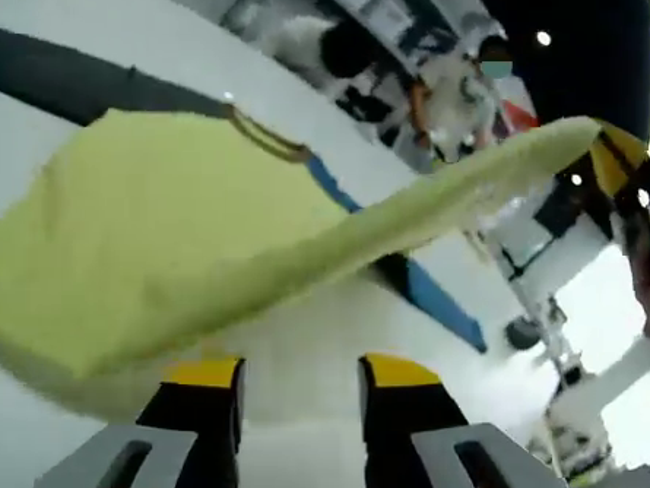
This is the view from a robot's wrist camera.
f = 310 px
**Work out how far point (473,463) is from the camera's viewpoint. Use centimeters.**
about 5.3 cm

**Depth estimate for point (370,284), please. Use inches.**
about 12.4 in

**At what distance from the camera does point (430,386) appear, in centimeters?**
about 8.6 cm

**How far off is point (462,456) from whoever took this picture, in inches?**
about 2.3 in

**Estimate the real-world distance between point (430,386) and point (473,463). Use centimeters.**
about 3.3 cm

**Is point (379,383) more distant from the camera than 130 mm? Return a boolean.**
false

